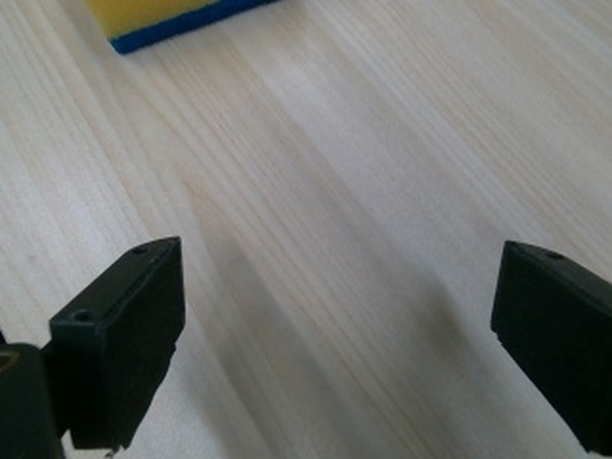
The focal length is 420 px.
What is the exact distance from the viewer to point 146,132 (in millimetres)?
134

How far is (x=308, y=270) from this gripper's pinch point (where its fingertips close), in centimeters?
1.3

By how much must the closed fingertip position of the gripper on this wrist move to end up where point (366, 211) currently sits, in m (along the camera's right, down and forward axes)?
(0.012, -0.012, 0.015)

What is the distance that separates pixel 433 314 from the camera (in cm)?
12.0

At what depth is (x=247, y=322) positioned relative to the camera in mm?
119

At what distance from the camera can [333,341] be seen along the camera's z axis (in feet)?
0.387

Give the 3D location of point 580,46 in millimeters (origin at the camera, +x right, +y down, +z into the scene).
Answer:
(92, -62, 141)

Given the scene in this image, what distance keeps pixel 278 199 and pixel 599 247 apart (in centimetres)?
9.7

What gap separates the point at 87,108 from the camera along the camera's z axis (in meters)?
0.137

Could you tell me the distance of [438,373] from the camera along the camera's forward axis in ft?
0.379

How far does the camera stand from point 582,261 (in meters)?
0.123

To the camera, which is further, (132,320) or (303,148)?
(303,148)

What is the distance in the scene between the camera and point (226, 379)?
0.379ft

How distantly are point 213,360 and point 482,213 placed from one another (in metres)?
0.091

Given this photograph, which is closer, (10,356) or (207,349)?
(10,356)

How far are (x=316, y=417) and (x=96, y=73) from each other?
0.131m

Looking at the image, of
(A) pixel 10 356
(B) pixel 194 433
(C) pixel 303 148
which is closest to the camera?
(A) pixel 10 356

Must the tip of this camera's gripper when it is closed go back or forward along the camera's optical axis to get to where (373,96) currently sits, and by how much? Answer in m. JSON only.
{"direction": "forward", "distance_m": 0.025}

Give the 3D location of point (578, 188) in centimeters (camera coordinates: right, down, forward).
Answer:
(8.4, -1.3, 12.8)

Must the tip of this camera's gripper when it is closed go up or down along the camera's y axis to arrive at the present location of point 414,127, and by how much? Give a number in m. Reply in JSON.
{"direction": "up", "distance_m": 0.039}

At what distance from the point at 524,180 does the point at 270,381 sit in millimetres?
97

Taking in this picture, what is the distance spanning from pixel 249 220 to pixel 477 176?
72mm

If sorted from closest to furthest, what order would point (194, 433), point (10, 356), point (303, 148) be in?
point (10, 356), point (194, 433), point (303, 148)

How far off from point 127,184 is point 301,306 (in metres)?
0.067

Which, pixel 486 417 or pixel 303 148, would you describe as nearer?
pixel 486 417

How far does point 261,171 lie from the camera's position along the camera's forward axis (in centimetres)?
13.1

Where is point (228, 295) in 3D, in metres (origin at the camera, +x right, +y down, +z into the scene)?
(-0.023, 0.019, 0.121)
